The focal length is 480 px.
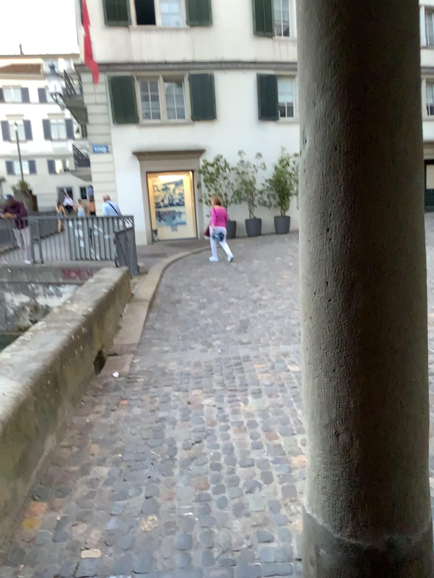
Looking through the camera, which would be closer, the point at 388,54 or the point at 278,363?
the point at 388,54

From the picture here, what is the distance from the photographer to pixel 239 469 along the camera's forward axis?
2674mm

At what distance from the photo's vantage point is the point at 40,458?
2.82 metres

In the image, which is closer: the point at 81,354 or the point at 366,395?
the point at 366,395

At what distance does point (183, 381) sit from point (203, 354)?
0.62 m

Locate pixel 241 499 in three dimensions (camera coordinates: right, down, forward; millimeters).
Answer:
(130, 1088, 2404)

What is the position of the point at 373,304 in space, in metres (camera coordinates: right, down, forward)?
(0.44, 0.06, 1.34)

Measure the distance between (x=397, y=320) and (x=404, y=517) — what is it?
2.02 ft

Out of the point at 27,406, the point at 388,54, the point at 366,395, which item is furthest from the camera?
the point at 27,406

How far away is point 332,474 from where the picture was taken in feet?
4.85

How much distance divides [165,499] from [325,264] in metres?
1.68

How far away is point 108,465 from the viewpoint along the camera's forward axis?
2855mm

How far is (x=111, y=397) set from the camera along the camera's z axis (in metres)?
3.92

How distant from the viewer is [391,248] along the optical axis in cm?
132

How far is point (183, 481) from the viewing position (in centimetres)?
261

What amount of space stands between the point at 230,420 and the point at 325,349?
204cm

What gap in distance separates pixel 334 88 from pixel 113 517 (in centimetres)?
215

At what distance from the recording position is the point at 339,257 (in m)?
1.35

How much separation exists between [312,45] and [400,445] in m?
1.17

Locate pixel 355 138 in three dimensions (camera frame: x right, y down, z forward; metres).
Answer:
(0.37, -0.39, 1.28)

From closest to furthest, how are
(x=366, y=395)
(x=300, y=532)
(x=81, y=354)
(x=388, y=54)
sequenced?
1. (x=388, y=54)
2. (x=366, y=395)
3. (x=300, y=532)
4. (x=81, y=354)

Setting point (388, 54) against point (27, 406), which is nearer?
point (388, 54)

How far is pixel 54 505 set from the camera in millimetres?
2484
